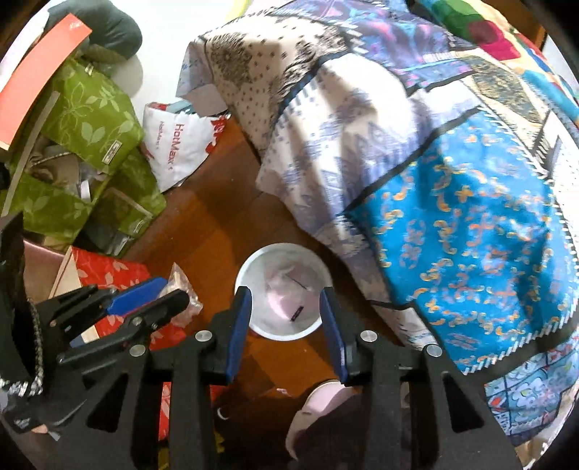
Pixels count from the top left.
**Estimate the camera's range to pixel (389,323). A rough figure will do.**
24 cm

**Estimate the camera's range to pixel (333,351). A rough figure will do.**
8 cm

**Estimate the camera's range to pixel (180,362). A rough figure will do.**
6 cm

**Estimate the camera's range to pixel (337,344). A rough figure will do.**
8 cm

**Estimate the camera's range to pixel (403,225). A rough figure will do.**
18 cm

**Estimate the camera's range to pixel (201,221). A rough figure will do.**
70 cm

